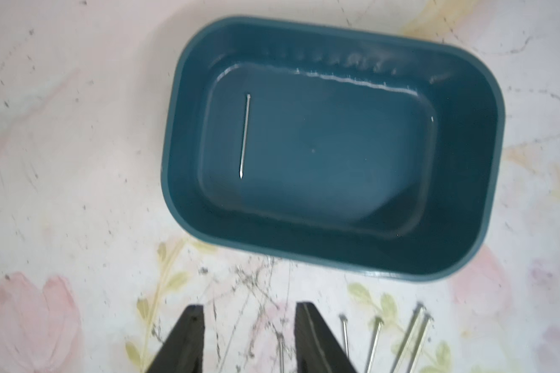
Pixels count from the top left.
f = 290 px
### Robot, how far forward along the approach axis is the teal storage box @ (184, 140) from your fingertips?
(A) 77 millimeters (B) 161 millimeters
(B) 161 millimeters

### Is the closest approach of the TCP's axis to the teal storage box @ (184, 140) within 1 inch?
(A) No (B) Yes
(A) No

